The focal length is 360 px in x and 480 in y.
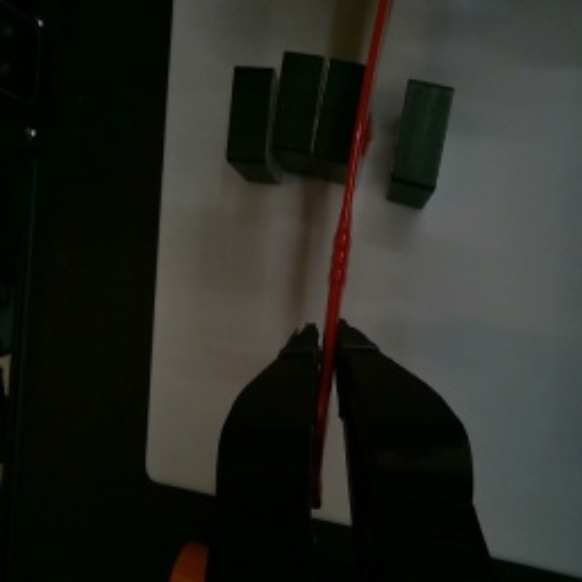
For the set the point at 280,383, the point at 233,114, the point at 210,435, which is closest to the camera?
the point at 280,383

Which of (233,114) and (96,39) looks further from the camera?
(96,39)

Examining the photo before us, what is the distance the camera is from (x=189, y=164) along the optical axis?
0.709ft

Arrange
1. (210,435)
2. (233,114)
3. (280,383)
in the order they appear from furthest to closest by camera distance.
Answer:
(210,435) → (233,114) → (280,383)

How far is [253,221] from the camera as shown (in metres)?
0.21

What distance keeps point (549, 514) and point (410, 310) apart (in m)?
0.10

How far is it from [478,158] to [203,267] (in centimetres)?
16.0

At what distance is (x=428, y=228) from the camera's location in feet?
0.63

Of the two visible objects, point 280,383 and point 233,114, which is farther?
point 233,114

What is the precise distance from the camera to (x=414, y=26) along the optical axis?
0.634 feet

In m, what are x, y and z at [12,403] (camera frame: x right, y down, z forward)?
(-0.190, 0.056, 0.238)

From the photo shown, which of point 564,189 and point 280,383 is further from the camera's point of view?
point 564,189

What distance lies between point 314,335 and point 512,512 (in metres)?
0.14

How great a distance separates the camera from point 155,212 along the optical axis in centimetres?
22.0

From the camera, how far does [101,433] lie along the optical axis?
226mm

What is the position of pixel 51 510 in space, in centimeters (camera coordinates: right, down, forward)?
(-16.0, 10.8, 23.3)

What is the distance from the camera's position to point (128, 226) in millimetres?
224

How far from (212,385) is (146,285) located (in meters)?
0.06

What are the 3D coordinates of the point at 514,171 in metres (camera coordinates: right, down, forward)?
(0.116, -0.047, 0.184)

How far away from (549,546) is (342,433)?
0.15 meters

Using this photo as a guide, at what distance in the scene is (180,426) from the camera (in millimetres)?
216

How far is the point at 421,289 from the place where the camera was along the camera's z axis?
192 millimetres

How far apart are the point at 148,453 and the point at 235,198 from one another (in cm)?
12.9
